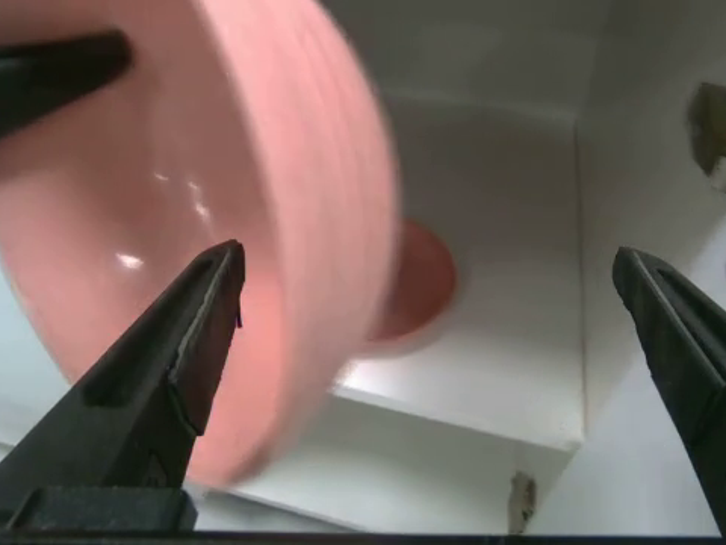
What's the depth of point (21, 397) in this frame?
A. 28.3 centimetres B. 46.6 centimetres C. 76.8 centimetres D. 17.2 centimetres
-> B
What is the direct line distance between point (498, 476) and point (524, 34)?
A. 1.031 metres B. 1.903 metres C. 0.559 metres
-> C
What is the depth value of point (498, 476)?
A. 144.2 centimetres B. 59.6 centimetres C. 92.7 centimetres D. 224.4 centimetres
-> B
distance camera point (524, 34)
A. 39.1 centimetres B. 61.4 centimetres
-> B
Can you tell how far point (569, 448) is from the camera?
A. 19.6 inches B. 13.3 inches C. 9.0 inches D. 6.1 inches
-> B
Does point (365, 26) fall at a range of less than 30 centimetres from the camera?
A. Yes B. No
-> B
